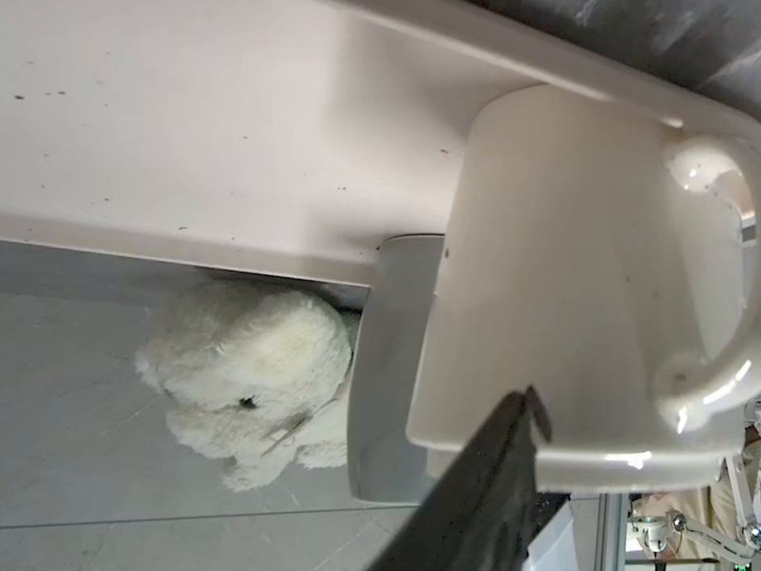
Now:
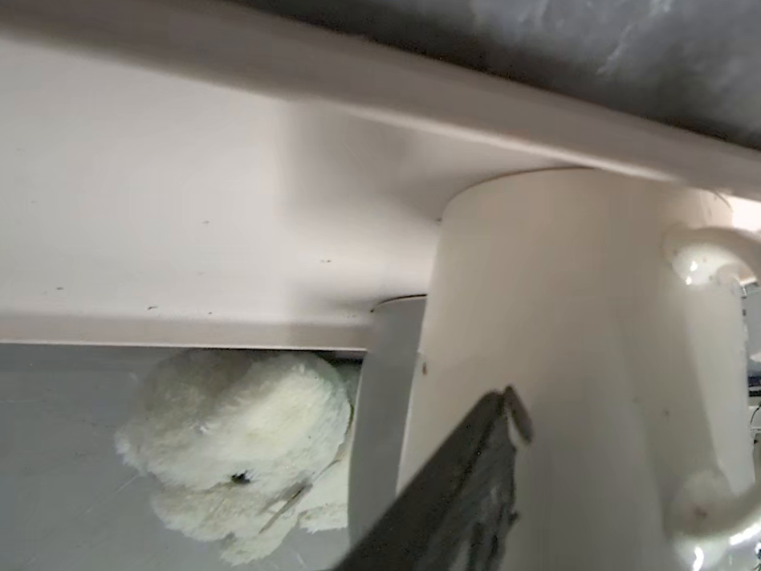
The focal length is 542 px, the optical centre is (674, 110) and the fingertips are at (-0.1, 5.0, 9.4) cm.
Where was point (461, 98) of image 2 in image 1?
[473, 25]
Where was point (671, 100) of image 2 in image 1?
[640, 48]
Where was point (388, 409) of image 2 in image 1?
[390, 346]
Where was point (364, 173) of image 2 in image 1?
[389, 95]
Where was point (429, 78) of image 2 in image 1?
[446, 6]
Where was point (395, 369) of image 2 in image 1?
[397, 310]
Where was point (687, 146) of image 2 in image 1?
[659, 89]
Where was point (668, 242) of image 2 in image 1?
[666, 150]
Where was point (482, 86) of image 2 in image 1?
[488, 18]
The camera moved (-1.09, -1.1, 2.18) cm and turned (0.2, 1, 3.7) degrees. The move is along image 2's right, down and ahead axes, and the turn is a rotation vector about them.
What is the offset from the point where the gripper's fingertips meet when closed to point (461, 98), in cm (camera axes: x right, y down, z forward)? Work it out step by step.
In image 1: (473, 25)
Lens distortion: small, but non-square pixels can throw off triangulation
Estimated depth: about 8.1 cm
Right of the camera = (x - centre x) * depth / focal length = (461 - 674) * 8.1 / 542 = -3.2 cm
Down from the camera = (y - centre y) * depth / focal length = (98 - 110) * 8.1 / 542 = -0.2 cm
From the fingertips = (right, down, depth) - fingertips = (-3.2, -0.2, 8.1) - (-0.1, 5.0, 9.4) = (-3.1, -5.2, -1.3) cm
Is that point where the fingertips would close? no
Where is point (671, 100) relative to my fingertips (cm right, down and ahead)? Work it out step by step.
In image 1: (640, 48)
Lens distortion: small
With the camera's turn undone = (640, 48) rotated by (-0.2, -1, -3.7) degrees = (627, 52)
Parallax in y = 52 - 100 = -48 px
Pixels from centre = 52 - 110 = -58 px
Depth = (focal length * move down - pixels from centre * move ahead) / parallax = (542 * (-1.1) - (-58) * 2.18) / (-48) = (-596.2 - (-126.44)) / (-48) = -469.76 / (-48) = 9.8 cm
Right of the camera = (x - centre x) * depth / focal length = (671 - 674) * 9.8 / 542 = -0.1 cm
Down from the camera = (y - centre y) * depth / focal length = (100 - 110) * 9.8 / 542 = -0.2 cm
From the fingertips = (right, down, depth) - fingertips = (-0.1, -0.2, 9.8) - (-0.1, 5.0, 9.4) = (0.0, -5.2, 0.4) cm
Is that point where the fingertips would close? no
